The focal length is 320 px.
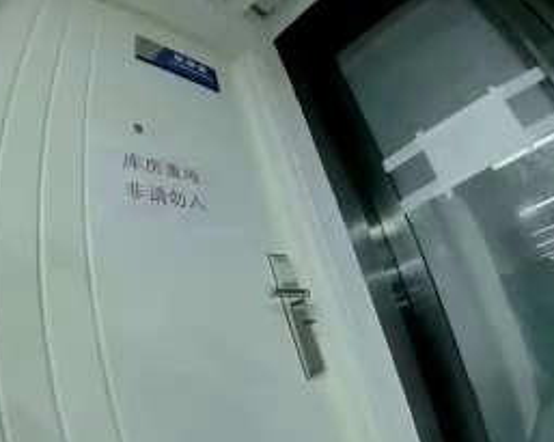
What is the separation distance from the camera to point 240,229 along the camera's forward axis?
2.761ft

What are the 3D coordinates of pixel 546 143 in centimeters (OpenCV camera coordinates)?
(82.3, -30.3, 84.7)

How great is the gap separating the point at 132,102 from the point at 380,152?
2.912 feet

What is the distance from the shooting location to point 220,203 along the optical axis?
2.768ft

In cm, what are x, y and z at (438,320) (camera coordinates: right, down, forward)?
(54.1, 31.6, 96.7)

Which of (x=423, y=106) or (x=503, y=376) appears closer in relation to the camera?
(x=503, y=376)

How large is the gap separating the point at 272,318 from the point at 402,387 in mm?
531

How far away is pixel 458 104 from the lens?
1.10 m

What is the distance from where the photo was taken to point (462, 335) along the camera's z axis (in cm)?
90.1

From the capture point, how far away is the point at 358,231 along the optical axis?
3.898ft

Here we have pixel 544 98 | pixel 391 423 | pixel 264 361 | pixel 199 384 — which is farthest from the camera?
pixel 544 98

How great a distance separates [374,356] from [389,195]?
2.030 ft

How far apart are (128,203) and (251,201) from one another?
35.0cm

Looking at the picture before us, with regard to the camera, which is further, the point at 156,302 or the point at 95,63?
the point at 95,63

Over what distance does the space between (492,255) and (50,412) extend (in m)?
1.15

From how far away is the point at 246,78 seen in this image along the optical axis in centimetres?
126.9

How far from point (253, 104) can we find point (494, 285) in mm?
1021

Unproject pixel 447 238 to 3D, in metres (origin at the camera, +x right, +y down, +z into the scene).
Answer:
(0.572, 0.037, 1.020)

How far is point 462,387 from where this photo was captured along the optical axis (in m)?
0.85

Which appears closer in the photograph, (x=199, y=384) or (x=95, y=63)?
(x=199, y=384)

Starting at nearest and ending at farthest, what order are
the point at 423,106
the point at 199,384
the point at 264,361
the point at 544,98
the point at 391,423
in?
the point at 199,384 < the point at 264,361 < the point at 391,423 < the point at 544,98 < the point at 423,106

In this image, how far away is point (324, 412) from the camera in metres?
0.68

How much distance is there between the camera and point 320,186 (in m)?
1.21
